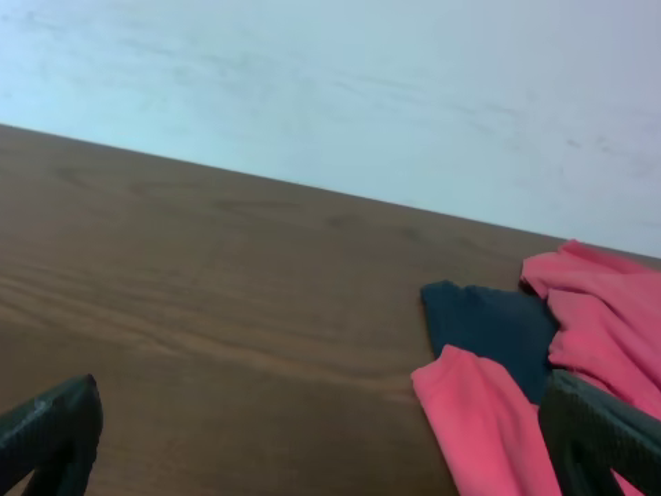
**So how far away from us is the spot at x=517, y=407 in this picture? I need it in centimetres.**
29.2 cm

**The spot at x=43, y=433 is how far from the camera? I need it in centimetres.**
7.5 cm

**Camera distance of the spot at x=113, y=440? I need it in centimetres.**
25.3 cm

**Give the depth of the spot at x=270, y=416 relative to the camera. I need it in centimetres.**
29.0 cm

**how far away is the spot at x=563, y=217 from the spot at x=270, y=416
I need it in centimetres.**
50.3 cm

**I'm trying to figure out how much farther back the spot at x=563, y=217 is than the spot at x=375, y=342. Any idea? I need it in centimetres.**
24.2 cm

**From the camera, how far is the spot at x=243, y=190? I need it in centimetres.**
56.3 cm

